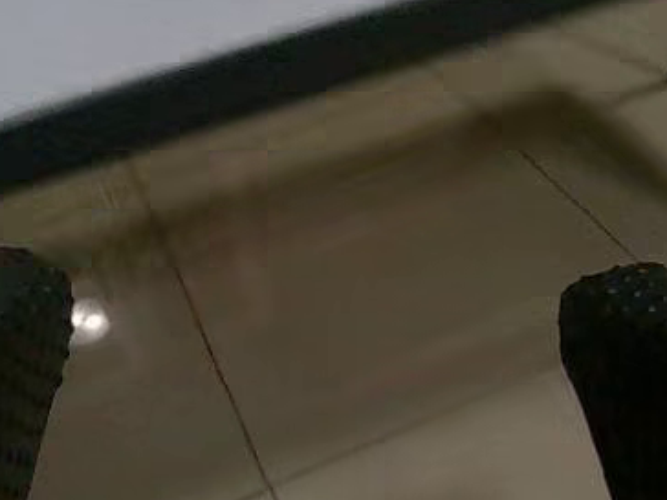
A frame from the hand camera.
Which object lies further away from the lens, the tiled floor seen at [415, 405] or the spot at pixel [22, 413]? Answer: The tiled floor seen at [415, 405]
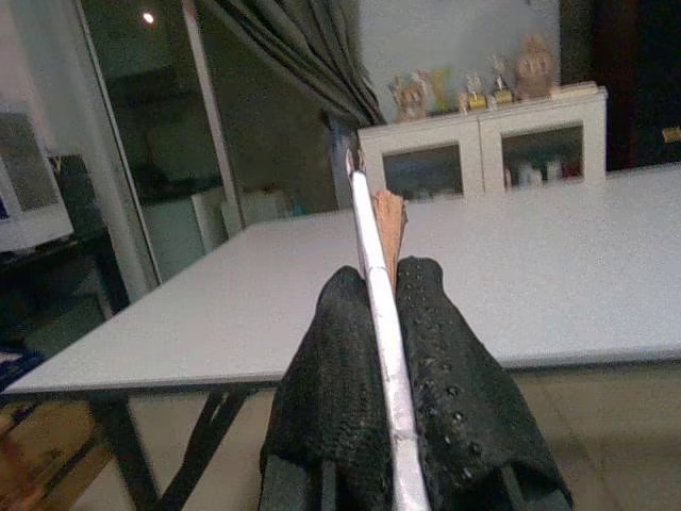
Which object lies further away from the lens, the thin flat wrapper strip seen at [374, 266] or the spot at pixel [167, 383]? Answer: The spot at pixel [167, 383]
